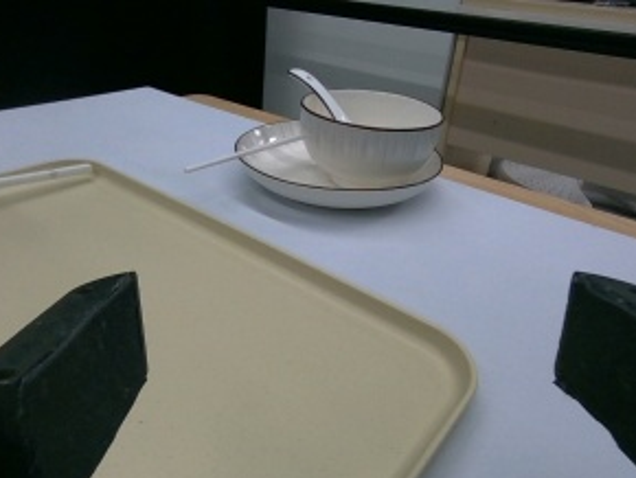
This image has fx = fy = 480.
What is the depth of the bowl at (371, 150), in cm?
36.5
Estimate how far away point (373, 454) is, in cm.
19.1
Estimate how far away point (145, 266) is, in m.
0.292
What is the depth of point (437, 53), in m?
1.485
